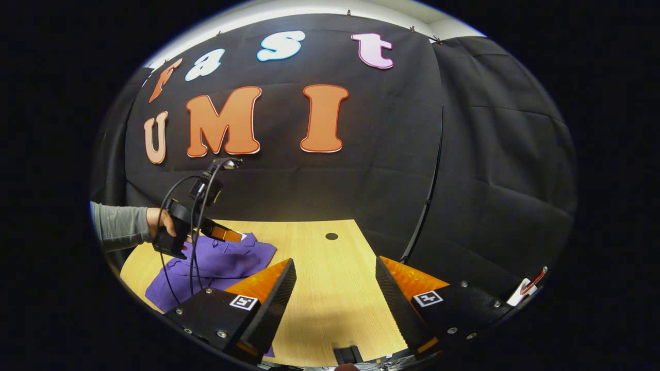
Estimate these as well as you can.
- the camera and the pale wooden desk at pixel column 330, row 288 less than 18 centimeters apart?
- No.
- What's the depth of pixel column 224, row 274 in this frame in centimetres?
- 36.3 centimeters or so.
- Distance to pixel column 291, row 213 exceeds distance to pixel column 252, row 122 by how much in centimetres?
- Around 25.1 centimeters, I think.
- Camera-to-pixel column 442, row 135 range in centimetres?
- Roughly 56.4 centimeters.
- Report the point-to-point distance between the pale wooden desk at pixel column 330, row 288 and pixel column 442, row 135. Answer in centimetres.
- That's roughly 78.8 centimeters.
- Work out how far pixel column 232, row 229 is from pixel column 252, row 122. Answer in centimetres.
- Around 55.4 centimeters.
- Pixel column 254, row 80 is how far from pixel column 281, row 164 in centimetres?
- They're about 40.6 centimeters apart.
